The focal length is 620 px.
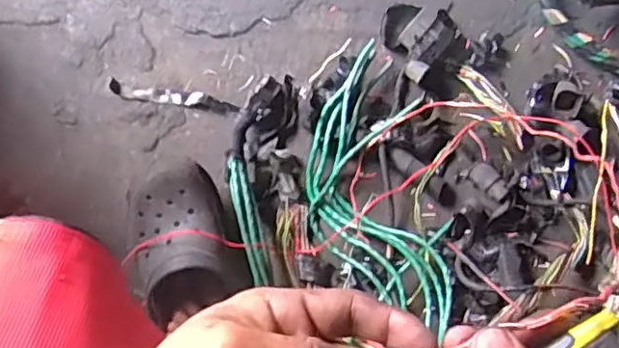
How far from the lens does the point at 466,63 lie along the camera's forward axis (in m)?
0.782

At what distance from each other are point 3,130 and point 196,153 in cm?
25.1

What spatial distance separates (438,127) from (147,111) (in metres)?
0.372

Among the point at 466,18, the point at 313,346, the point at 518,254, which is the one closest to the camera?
the point at 313,346

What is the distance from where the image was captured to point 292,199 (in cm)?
79.0

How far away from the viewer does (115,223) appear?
33.08 inches

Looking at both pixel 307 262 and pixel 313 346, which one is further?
pixel 307 262

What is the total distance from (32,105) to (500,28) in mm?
610

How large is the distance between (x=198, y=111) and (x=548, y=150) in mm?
447

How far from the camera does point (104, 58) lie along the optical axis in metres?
0.873

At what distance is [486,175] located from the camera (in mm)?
743

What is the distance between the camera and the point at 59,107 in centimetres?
86.7

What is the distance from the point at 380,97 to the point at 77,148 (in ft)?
1.288

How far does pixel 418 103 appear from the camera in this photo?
769 millimetres

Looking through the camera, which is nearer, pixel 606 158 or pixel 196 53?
pixel 606 158

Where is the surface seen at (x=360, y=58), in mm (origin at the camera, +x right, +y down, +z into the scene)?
(66, -142, 786)

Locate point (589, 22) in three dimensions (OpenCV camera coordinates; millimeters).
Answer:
(361, -196, 778)

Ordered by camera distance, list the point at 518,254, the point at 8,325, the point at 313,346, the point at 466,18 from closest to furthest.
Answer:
1. the point at 313,346
2. the point at 8,325
3. the point at 518,254
4. the point at 466,18

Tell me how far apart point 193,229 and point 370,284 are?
0.711 ft

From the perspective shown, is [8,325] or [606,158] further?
[606,158]

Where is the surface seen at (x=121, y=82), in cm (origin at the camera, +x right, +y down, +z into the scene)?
(-23.5, -11.5, 85.9)

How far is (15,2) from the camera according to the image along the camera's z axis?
0.910 meters

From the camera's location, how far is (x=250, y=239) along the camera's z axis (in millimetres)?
744
